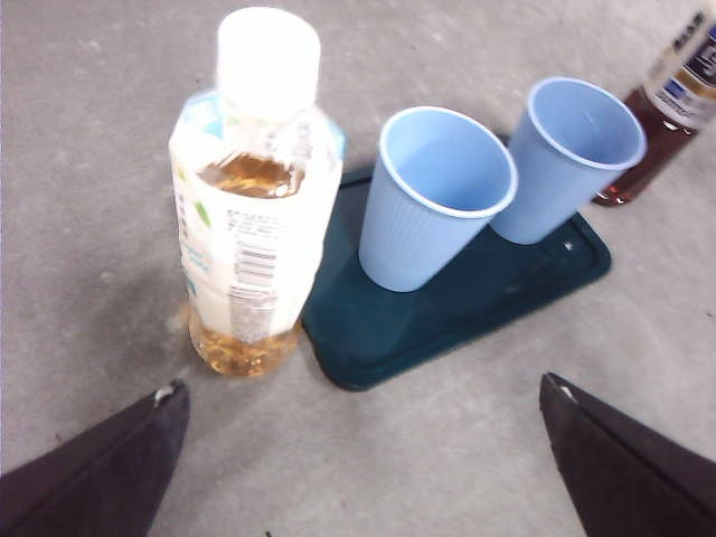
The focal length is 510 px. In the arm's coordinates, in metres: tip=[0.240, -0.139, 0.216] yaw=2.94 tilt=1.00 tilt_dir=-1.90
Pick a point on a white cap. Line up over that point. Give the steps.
White cap: at (270, 47)
Spot straight below the gripper: (300, 531)
Gap right in the picture ≈ -0.036 m
Gap up in the picture ≈ 0.096 m
Picture right, in the arm's axes = (cos(yaw), sin(yaw)) = (cos(2.94), sin(2.94)) = (-0.980, 0.200)
Picture up, in the arm's axes = (-sin(yaw), cos(yaw)) = (-0.200, -0.980)
Move = gap right × picture right + gap up × picture up = -0.036 × (-0.980, 0.200) + 0.096 × (-0.200, -0.980) = (0.016, -0.101) m
Goal = tip + move = (0.240, -0.139) + (0.016, -0.101) = (0.256, -0.240) m
Length of the move = √(0.016² + (-0.101)²) = 0.102 m
Lined up already (within 0.02 m)? 0.102 ≥ 0.02, so no
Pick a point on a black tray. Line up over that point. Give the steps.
Black tray: at (371, 332)
Spot straight below the gripper: (300, 531)
Gap right in the picture ≈ 0.039 m
Gap up in the picture ≈ 0.120 m
Picture right, in the arm's axes = (cos(yaw), sin(yaw)) = (cos(2.94), sin(2.94)) = (-0.980, 0.200)
Picture up, in the arm's axes = (-sin(yaw), cos(yaw)) = (-0.200, -0.980)
Move = gap right × picture right + gap up × picture up = 0.039 × (-0.980, 0.200) + 0.120 × (-0.200, -0.980) = (-0.062, -0.110) m
Goal = tip + move = (0.240, -0.139) + (-0.062, -0.110) = (0.178, -0.249) m
Length of the move = √((-0.062)² + (-0.110)²) = 0.126 m
Lined up already (within 0.02 m)? 0.126 ≥ 0.02, so no
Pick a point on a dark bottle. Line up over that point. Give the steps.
Dark bottle: at (675, 101)
Spot straight below the gripper: (300, 531)
Gap right in the picture ≈ 0.240 m
Gap up in the picture ≈ 0.269 m
Picture right, in the arm's axes = (cos(yaw), sin(yaw)) = (cos(2.94), sin(2.94)) = (-0.980, 0.200)
Picture up, in the arm's axes = (-sin(yaw), cos(yaw)) = (-0.200, -0.980)
Move = gap right × picture right + gap up × picture up = 0.240 × (-0.980, 0.200) + 0.269 × (-0.200, -0.980) = (-0.289, -0.216) m
Goal = tip + move = (0.240, -0.139) + (-0.289, -0.216) = (-0.049, -0.355) m
Length of the move = √((-0.289)² + (-0.216)²) = 0.361 m
Lined up already (within 0.02 m)? 0.361 ≥ 0.02, so no
